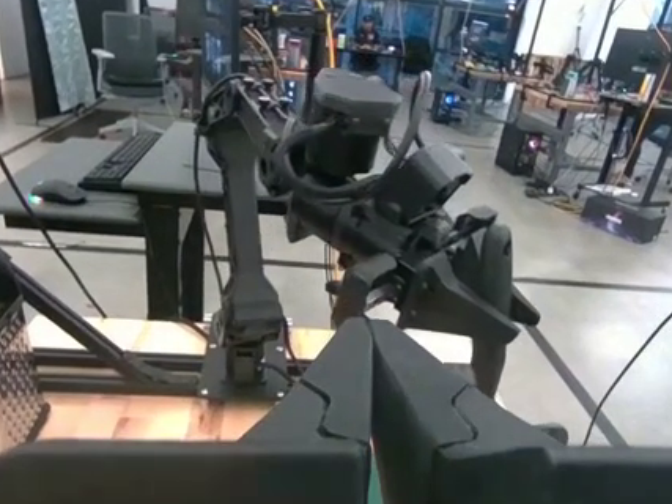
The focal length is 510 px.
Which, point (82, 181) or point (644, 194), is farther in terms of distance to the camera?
point (644, 194)

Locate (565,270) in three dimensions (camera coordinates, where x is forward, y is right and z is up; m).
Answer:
(3.337, 1.495, -0.119)

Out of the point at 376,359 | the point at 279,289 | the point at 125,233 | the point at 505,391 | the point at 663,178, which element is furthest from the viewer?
the point at 663,178

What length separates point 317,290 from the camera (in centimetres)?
271.1

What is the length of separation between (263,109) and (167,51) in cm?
463.8

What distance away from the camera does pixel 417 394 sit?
72 millimetres

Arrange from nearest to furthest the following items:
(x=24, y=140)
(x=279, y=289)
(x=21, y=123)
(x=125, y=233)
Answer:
(x=125, y=233) → (x=279, y=289) → (x=24, y=140) → (x=21, y=123)

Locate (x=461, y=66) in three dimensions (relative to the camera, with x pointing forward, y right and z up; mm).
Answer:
(6120, 1505, 2215)

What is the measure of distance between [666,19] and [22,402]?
21.282ft

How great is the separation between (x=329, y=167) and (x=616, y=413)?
87.22 inches

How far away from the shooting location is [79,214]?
1.077 metres

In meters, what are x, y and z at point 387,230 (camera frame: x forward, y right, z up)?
(0.375, 0.038, 0.015)

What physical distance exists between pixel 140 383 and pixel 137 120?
4.465 m

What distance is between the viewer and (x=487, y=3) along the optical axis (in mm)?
5925

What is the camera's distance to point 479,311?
344 millimetres

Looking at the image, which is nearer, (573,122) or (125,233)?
(125,233)

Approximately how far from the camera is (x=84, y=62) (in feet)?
15.386

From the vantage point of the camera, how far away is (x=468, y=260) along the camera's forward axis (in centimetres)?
36.8

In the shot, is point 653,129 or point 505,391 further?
point 653,129

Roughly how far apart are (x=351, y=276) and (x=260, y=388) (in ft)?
1.505

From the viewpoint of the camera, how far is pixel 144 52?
14.588 ft

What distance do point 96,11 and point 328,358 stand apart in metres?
5.701

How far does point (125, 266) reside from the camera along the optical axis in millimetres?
2712
